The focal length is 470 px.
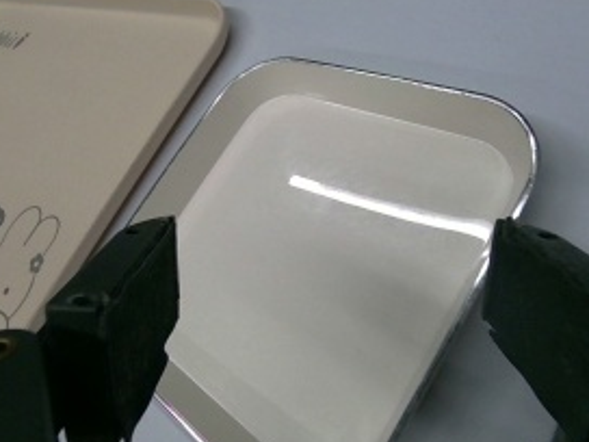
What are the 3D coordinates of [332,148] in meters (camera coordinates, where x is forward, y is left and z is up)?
(0.208, -0.017, 0.032)

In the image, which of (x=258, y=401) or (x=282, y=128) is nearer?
(x=258, y=401)

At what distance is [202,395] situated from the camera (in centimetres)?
18.5

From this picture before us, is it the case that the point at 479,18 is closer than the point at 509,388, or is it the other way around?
the point at 509,388

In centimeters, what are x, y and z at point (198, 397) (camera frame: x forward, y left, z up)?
(18.5, 3.8, -6.9)

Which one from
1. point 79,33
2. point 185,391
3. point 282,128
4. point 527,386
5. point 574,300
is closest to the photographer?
point 574,300

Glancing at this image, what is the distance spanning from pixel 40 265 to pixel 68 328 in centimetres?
22.5

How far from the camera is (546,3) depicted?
0.629 ft

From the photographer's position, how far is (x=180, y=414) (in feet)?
0.61

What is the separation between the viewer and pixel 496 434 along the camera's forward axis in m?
0.14

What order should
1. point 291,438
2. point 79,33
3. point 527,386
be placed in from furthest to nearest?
1. point 79,33
2. point 291,438
3. point 527,386

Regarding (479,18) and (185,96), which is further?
(185,96)

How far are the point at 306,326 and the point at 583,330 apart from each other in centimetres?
11.6

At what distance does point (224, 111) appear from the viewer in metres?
0.23

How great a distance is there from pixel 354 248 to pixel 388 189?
2.7 centimetres

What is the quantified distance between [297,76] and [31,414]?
0.20 metres

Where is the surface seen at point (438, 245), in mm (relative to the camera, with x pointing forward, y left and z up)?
(168, -51, -9)

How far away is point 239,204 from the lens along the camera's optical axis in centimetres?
21.7

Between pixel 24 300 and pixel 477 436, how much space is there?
22.9 cm

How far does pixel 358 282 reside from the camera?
0.17 m

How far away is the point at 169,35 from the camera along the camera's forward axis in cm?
30.0

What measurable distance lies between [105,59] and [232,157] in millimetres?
161

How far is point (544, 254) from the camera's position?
80mm
